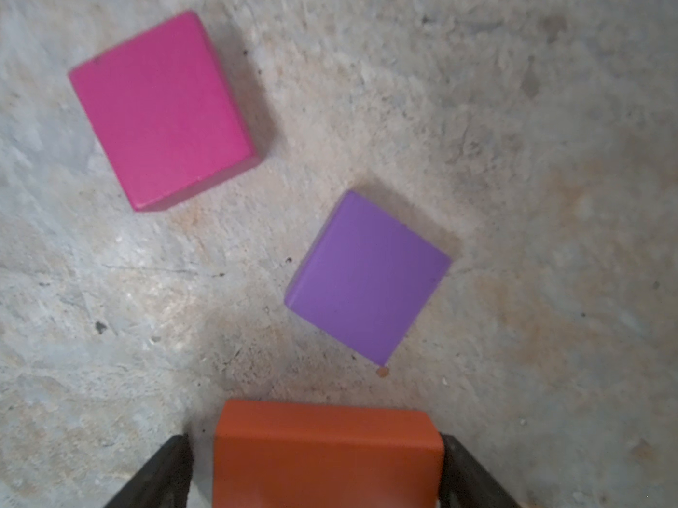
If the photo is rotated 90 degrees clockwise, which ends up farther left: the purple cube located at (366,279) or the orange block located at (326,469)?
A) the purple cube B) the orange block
B
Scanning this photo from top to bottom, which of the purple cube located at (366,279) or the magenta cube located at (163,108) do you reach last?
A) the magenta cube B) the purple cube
B
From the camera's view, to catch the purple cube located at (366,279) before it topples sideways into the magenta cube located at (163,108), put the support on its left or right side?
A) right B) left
B
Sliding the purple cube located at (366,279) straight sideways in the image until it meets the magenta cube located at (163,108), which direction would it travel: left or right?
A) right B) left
B
